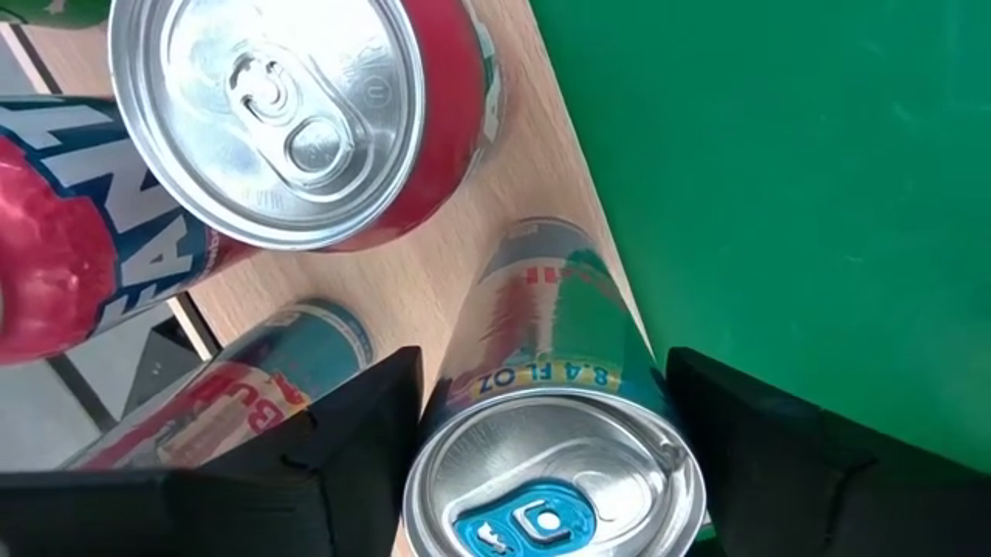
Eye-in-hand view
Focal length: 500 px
Q1. Measured horizontally, which is nearer the right border of the photo: the silver can at (555, 472) or the red can at (315, 129)?
A1. the silver can

Q2. Leave the leftmost of the two items and take the other. Which one gets taken, the red can at (315, 129) or the silver can at (555, 472)?
A2. the silver can

